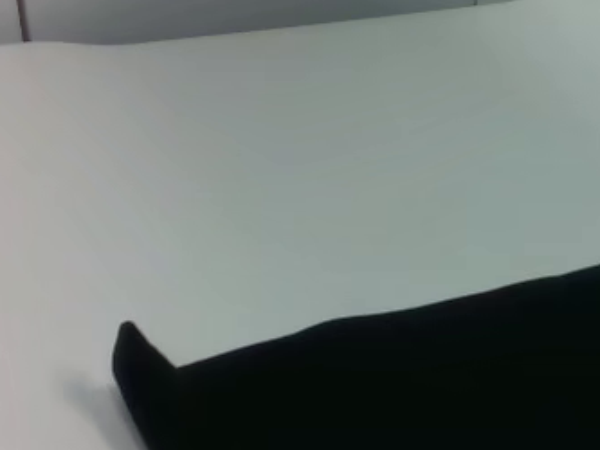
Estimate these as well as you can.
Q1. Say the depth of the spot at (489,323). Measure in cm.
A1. 46.6

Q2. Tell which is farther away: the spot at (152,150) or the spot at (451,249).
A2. spot at (152,150)

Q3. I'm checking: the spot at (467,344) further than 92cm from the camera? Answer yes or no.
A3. No.

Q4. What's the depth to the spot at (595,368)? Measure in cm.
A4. 43.6

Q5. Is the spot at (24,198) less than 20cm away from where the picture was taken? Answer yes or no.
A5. No.

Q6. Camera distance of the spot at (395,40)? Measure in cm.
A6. 78.4

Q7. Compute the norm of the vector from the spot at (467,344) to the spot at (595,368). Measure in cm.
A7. 5.3

